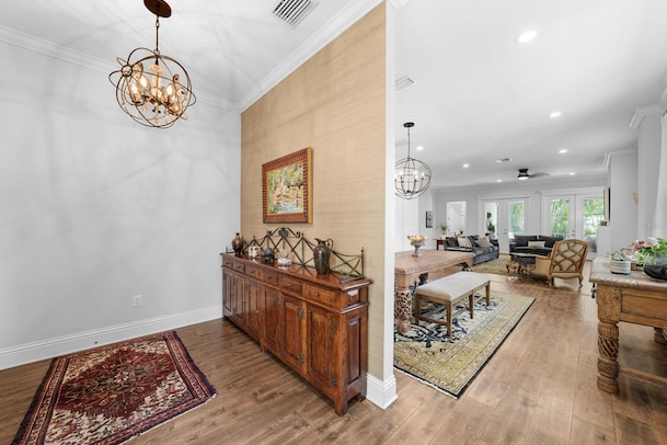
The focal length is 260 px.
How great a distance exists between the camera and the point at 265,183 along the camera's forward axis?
3.26 meters

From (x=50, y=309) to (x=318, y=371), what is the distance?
2833mm

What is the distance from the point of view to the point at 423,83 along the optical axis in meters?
3.15

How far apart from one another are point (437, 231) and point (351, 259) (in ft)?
37.2

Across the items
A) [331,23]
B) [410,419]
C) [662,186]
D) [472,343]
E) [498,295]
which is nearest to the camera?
[410,419]

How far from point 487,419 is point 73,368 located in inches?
138

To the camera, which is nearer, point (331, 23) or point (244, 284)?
point (331, 23)

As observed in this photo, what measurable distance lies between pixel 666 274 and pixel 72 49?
5.60m

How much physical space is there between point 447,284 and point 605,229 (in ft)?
19.5

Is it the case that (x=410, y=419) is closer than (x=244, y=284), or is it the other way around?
(x=410, y=419)

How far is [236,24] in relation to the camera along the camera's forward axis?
7.50ft

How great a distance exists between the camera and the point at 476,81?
3099 millimetres

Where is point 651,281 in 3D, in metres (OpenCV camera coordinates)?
(2.31, 0.43, 1.89)

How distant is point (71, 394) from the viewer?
2009 mm

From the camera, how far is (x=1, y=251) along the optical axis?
239cm

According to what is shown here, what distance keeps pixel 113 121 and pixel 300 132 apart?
2208 mm

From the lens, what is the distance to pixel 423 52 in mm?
2565

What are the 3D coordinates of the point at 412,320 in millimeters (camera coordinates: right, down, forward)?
(1071, 1336, 3515)

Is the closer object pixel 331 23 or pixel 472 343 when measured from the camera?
pixel 331 23

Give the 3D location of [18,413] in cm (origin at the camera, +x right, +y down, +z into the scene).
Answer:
(-225, 136, 181)

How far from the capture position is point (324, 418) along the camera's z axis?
1.76m

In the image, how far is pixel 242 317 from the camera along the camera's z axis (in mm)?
3040

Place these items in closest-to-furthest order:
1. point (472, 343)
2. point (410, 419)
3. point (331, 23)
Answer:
point (410, 419) < point (331, 23) < point (472, 343)
